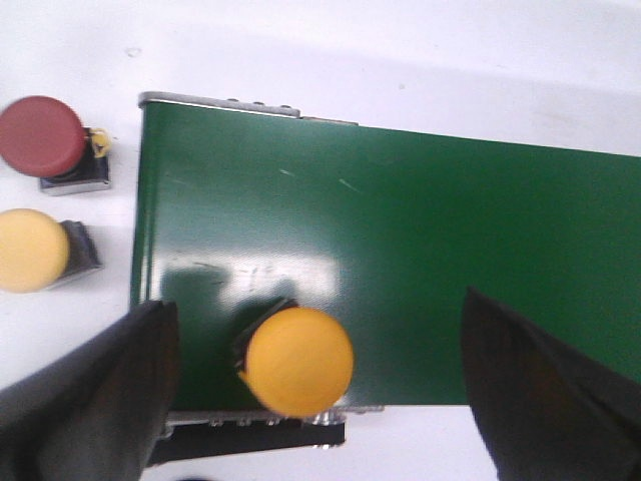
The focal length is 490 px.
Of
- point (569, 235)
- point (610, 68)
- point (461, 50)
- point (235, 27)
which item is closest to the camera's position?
point (569, 235)

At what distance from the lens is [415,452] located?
12.73 inches

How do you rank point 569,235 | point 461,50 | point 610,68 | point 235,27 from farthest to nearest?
point 610,68 > point 461,50 > point 235,27 > point 569,235

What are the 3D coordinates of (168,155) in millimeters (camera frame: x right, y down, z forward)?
(-75, -31, 243)

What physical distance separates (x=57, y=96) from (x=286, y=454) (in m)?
0.26

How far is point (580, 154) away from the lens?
296 mm

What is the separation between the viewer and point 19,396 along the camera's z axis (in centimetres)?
6.9

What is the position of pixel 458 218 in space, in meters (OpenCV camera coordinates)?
(0.076, 0.000, 0.275)

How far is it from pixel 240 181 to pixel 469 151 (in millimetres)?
130

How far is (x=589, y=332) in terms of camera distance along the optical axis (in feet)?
0.93

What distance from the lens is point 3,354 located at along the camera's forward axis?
28.0cm

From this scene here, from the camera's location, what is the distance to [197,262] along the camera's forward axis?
9.52 inches

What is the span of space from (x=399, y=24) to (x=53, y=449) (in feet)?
1.16

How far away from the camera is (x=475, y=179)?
27.9 cm

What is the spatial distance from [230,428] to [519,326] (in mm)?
193

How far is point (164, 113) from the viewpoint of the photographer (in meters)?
0.24

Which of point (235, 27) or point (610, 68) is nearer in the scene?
point (235, 27)

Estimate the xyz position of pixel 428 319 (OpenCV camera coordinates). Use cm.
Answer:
(5.7, 5.4, 26.4)

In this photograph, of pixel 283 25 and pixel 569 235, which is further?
pixel 283 25

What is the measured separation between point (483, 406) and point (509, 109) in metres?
0.31

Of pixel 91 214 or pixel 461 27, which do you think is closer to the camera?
pixel 91 214

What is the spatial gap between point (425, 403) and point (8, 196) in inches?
10.31

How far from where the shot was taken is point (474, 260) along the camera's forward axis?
10.79 inches
